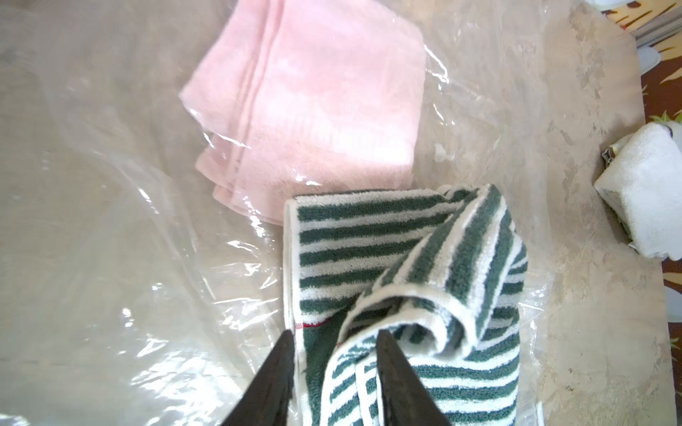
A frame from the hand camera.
### Am I closer to the cloth near (282, 96) or to the striped towel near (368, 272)? Reply in plain English.
The striped towel is the closer one.

